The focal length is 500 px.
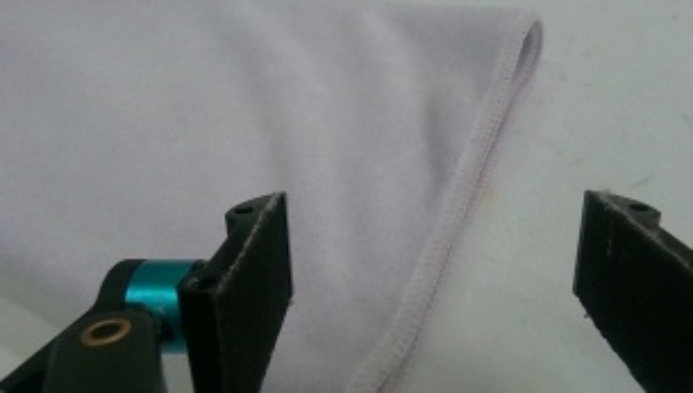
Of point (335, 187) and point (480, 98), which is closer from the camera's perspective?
point (335, 187)

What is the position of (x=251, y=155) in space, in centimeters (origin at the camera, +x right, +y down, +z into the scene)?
(-3.9, -1.7, 20.6)

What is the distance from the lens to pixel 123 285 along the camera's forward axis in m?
0.080

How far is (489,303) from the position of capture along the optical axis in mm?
146

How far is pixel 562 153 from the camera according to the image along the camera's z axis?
0.182 meters

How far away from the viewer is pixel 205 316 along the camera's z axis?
69 millimetres

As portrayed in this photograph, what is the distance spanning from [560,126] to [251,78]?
143 mm

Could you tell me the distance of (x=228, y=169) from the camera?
7.97 inches

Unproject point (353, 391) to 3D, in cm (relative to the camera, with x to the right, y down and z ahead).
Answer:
(0.2, 5.4, 13.5)

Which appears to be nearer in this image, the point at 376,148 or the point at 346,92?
the point at 376,148

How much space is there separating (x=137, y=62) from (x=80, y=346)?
0.771 ft

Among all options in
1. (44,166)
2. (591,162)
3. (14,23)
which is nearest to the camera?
(591,162)

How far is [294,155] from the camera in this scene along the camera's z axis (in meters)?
0.202

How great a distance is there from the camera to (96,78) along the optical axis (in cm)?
26.3

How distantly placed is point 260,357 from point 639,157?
0.159 m

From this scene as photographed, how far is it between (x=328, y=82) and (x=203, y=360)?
0.179 meters

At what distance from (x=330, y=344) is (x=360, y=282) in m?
0.022

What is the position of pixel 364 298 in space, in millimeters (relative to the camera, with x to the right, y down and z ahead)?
(6, 32, 154)

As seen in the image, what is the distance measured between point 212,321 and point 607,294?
6.9 cm

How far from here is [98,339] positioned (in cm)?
6.6

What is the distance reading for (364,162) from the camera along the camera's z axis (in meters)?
0.194

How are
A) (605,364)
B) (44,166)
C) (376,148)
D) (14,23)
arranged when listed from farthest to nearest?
(14,23) → (44,166) → (376,148) → (605,364)

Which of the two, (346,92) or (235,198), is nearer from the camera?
(235,198)
